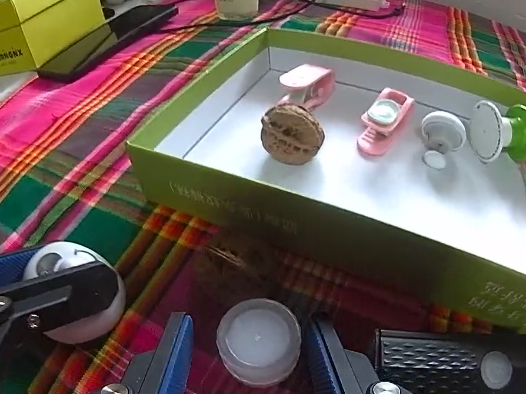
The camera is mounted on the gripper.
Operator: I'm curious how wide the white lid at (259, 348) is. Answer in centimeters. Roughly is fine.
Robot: Around 3 centimeters.
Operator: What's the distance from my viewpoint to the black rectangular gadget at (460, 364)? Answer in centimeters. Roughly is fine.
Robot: Around 9 centimeters.
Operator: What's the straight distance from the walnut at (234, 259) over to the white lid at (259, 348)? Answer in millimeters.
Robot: Around 32 millimeters.
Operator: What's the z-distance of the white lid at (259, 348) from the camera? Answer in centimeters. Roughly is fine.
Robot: Around 11 centimeters.
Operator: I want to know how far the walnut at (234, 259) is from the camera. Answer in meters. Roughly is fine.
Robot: Around 0.12 meters.
